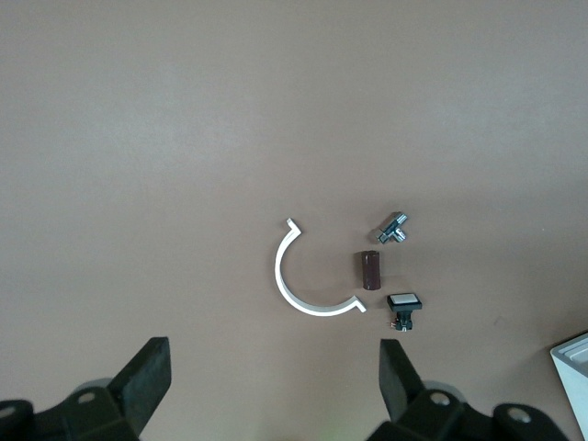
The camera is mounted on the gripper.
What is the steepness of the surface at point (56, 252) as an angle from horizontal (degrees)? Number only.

0

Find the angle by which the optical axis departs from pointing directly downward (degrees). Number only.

9

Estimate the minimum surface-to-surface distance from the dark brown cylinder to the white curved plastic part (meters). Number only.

0.021

